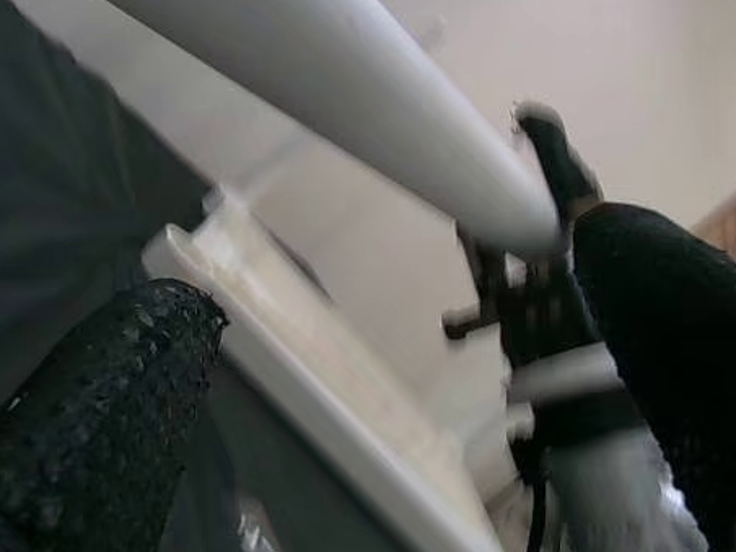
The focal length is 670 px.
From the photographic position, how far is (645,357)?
0.267 feet

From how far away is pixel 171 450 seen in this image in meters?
0.084

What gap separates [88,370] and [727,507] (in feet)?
0.227

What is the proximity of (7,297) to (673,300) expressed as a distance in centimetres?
35.4

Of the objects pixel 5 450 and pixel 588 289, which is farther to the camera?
pixel 588 289

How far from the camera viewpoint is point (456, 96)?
9.14 inches

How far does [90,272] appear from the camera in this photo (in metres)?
0.462

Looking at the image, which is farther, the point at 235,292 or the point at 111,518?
the point at 235,292

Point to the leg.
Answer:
[256,26]

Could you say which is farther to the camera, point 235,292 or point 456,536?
point 456,536

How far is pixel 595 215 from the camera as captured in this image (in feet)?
0.313

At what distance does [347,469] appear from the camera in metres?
0.625

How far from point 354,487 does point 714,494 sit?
1.850 ft

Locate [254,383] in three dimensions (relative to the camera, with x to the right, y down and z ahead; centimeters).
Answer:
(-9.9, 9.3, 58.9)

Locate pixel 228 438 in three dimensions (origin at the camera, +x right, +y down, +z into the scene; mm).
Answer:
(-93, 108, 452)

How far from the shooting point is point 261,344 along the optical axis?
58.3 centimetres

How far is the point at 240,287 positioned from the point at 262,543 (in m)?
0.280

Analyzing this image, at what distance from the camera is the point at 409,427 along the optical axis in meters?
0.867
